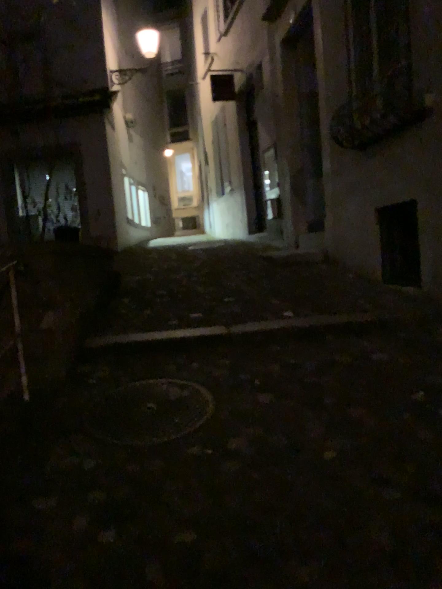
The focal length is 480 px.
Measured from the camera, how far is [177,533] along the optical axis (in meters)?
1.70

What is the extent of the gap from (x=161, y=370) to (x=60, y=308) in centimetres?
74

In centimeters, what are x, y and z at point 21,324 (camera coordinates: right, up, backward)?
(-119, -22, -286)

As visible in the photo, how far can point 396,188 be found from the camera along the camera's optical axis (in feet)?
14.0

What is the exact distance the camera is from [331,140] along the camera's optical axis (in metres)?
4.80

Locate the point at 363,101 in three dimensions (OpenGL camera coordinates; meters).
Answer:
(1.17, 1.53, -3.92)

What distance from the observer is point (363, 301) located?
410 cm

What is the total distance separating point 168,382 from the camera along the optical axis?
9.48 feet

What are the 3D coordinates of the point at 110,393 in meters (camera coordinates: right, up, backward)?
(-0.64, -0.61, -2.79)

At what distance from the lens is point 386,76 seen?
3799 millimetres

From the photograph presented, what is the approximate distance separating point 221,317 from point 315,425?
1.67 metres

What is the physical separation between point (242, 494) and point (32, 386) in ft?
4.89

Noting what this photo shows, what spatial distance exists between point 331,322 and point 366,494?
188 cm

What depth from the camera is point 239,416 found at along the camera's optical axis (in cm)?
247

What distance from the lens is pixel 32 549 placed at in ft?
5.44

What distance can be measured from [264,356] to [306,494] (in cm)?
135

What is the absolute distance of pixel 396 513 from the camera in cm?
177
